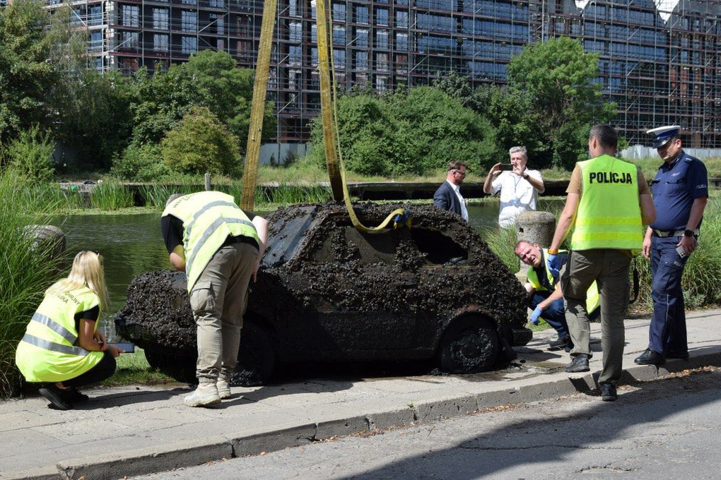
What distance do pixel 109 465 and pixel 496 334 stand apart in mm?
4279

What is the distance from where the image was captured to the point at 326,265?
8701mm

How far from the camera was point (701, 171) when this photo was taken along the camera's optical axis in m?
9.22

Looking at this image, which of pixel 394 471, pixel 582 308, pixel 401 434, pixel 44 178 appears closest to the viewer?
pixel 394 471

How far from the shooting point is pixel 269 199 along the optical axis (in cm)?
5133

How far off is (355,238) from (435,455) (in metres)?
2.89

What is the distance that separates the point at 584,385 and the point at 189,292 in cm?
357

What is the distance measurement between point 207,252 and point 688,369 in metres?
5.06

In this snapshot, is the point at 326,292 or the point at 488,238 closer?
the point at 326,292

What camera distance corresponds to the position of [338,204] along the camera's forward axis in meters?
9.22

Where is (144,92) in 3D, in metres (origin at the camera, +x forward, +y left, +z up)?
(72.59, 15.78, 10.82)

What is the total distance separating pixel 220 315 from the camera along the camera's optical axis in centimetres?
774

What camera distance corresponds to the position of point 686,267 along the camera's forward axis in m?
14.7

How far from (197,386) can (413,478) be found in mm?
2801

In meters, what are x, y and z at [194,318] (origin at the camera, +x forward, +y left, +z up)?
(8.02, 1.35, -0.64)

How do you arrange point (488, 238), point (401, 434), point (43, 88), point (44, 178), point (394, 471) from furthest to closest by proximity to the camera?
point (43, 88)
point (488, 238)
point (44, 178)
point (401, 434)
point (394, 471)

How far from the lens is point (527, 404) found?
8277mm

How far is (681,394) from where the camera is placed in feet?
28.3

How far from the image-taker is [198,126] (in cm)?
6500

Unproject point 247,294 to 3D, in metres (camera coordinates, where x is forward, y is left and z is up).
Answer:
(8.22, 0.93, -0.45)

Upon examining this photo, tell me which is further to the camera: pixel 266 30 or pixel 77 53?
pixel 77 53

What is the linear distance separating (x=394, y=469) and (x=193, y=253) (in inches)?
100

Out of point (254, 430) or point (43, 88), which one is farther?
point (43, 88)
